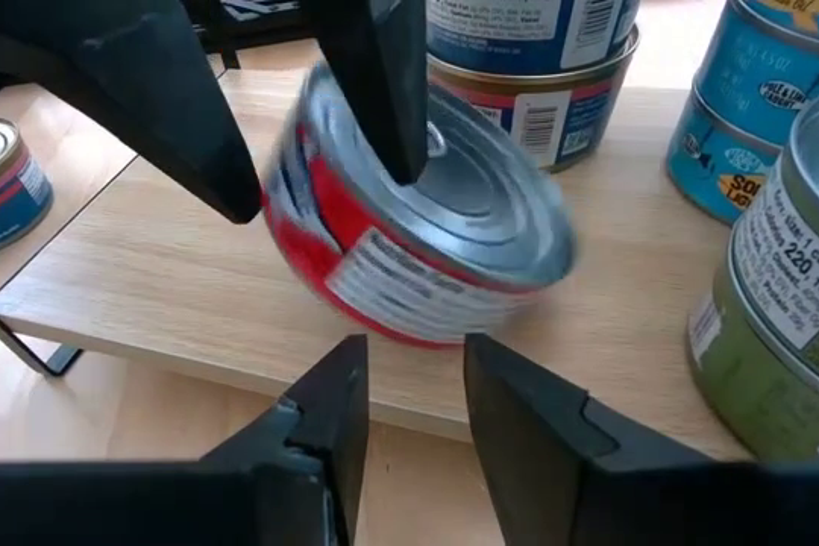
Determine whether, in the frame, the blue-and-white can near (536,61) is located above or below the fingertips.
Above.
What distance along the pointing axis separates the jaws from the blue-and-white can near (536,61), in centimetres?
About 8 cm.
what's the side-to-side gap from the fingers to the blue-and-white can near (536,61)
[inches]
Right: 2 in.
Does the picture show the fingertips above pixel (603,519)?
Yes.
